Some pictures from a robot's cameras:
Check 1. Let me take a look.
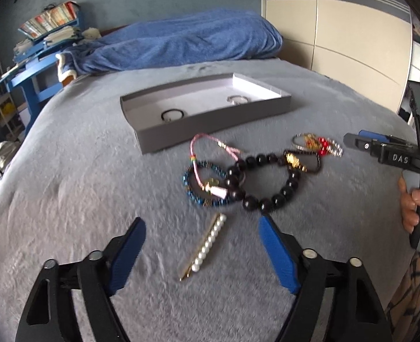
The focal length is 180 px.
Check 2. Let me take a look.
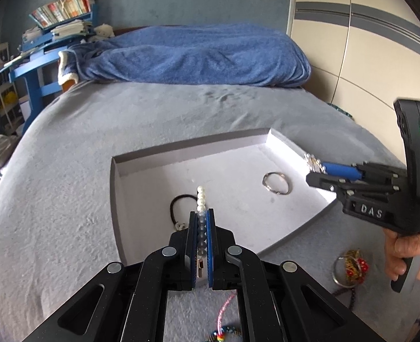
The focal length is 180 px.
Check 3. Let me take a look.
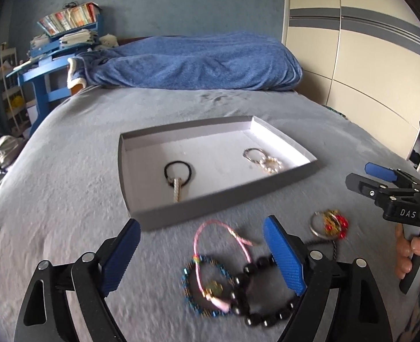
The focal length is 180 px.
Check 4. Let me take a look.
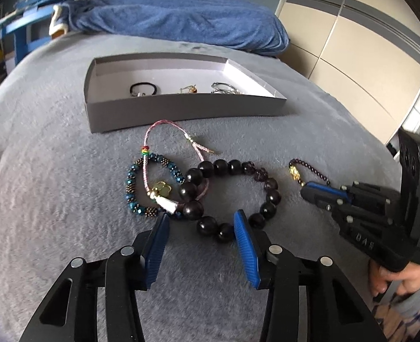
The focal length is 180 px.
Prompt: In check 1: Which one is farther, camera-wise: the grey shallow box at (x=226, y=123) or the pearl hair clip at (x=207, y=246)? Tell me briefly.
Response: The grey shallow box, by depth.

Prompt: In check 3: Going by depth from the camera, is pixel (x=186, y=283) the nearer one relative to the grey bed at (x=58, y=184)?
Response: yes

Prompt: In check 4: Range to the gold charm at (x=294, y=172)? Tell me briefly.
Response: About 0.188 m from the camera.

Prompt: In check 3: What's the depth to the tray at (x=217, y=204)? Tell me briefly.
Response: About 0.198 m.

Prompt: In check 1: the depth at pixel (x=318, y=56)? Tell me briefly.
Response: About 1.114 m from the camera.

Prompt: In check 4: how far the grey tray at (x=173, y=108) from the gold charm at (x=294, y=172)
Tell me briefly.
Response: About 0.153 m apart.

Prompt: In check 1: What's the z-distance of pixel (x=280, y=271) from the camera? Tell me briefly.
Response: Close to 0.072 m.

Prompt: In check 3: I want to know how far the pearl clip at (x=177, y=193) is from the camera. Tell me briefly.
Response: Approximately 0.224 m.

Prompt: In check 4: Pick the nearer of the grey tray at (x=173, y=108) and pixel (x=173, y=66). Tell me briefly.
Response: The grey tray at (x=173, y=108), it seems.

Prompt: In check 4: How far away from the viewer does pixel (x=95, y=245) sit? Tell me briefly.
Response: 0.091 m, roughly.

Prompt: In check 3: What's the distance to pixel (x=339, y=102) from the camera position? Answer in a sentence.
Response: Pixel (x=339, y=102) sits about 1.131 m away.

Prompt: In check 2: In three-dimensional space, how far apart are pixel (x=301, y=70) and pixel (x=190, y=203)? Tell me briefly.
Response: 0.985 m or so.

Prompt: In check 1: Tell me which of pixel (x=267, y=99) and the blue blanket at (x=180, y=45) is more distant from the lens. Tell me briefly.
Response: Farther: the blue blanket at (x=180, y=45)

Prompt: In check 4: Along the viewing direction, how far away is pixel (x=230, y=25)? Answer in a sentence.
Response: I'd say 0.748 m.

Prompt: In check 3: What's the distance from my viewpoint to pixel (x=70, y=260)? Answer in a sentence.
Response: Its depth is about 0.128 m.

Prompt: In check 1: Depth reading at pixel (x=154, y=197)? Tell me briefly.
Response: Depth: 0.171 m.

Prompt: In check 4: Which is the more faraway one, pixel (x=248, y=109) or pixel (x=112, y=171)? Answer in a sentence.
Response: Pixel (x=248, y=109) is farther.

